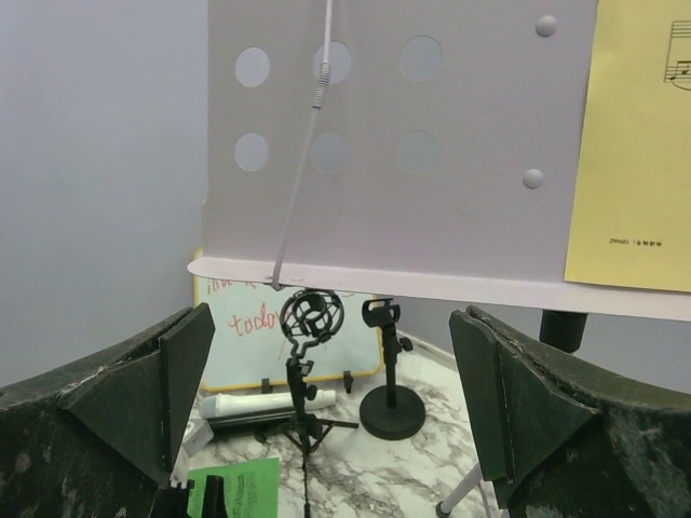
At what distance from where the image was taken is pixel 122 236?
740 mm

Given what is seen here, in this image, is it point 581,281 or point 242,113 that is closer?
point 581,281

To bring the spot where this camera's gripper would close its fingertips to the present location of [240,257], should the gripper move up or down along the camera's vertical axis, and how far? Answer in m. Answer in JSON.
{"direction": "up", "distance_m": 0.022}

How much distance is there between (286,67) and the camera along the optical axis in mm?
210

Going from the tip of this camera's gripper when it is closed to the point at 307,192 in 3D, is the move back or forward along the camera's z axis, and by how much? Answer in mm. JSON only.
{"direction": "forward", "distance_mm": 67}

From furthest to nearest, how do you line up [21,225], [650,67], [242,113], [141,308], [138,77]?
[141,308] → [138,77] → [21,225] → [242,113] → [650,67]

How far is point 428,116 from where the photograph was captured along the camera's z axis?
19.6 centimetres

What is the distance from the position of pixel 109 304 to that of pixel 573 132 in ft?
2.582

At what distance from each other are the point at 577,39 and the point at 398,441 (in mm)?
629

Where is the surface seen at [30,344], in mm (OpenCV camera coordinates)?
(-516, 134, 677)

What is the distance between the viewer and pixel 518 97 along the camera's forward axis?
0.185 metres

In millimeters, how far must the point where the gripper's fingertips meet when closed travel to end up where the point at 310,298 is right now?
478

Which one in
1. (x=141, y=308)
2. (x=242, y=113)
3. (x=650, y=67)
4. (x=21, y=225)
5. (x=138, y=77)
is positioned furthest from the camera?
(x=141, y=308)

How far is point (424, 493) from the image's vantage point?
1.951 ft

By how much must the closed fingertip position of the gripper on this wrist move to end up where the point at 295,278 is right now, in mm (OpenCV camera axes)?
(-19, -12, 47)

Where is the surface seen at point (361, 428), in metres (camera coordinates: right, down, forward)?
(0.021, 0.279, 0.705)

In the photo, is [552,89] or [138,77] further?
[138,77]

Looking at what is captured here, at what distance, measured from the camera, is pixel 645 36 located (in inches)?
6.65

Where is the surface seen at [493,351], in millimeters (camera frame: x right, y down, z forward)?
(37, 23, 107)

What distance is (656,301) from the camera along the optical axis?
17.5 centimetres

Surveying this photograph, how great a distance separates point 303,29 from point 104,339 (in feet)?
2.431

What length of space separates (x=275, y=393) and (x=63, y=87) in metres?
0.589

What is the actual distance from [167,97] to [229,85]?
2.005 feet

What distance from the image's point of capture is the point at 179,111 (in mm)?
759

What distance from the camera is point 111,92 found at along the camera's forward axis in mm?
673

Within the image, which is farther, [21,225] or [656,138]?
[21,225]

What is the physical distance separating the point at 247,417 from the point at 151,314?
0.286 meters
